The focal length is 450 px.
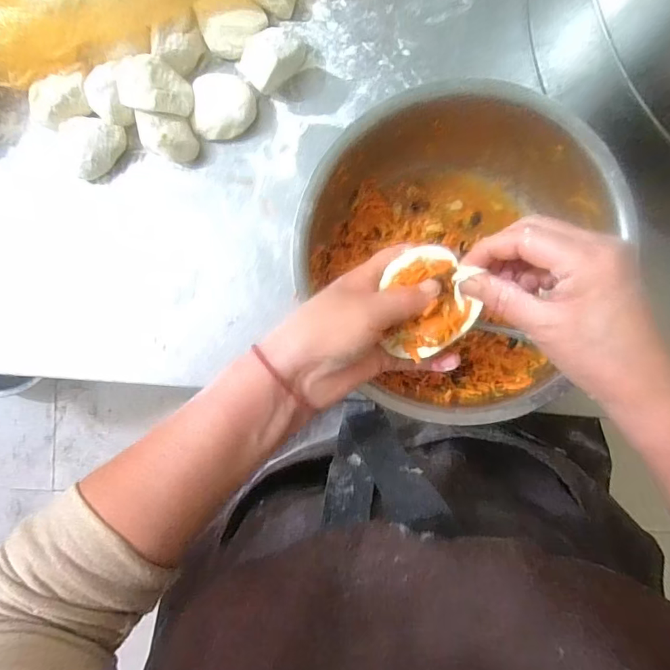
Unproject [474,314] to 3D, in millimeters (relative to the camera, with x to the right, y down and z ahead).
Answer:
(90, -13, 293)

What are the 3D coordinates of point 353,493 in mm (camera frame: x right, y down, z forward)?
(12, 102, 292)

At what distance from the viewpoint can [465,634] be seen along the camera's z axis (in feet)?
0.575

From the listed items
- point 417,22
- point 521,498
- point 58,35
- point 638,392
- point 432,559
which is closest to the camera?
point 432,559

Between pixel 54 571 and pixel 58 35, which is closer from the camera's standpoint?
pixel 54 571

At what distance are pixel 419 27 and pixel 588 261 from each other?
304 mm

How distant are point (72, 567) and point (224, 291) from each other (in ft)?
0.826

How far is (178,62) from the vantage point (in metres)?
0.403

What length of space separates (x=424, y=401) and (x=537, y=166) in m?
0.214

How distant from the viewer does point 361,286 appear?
29.4 cm

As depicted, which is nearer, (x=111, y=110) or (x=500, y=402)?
(x=500, y=402)

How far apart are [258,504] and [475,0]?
47.5 centimetres

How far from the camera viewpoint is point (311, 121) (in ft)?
1.358

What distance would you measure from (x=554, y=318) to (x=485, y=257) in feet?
0.180

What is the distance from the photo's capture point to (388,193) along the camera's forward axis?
406 millimetres

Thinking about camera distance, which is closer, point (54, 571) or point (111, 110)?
point (54, 571)

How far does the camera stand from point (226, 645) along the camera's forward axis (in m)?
0.182

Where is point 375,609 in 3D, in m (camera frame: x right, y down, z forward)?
(0.017, 0.113, 0.187)

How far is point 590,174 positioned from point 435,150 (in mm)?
121

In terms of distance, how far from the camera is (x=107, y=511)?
25.2cm

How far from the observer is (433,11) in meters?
0.412

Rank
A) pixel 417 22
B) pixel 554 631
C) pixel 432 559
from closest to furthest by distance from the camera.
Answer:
pixel 554 631 → pixel 432 559 → pixel 417 22

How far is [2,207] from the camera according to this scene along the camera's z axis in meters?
0.425
